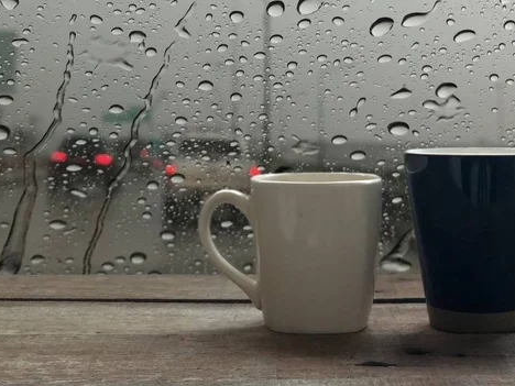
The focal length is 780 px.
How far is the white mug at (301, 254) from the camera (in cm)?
58.3
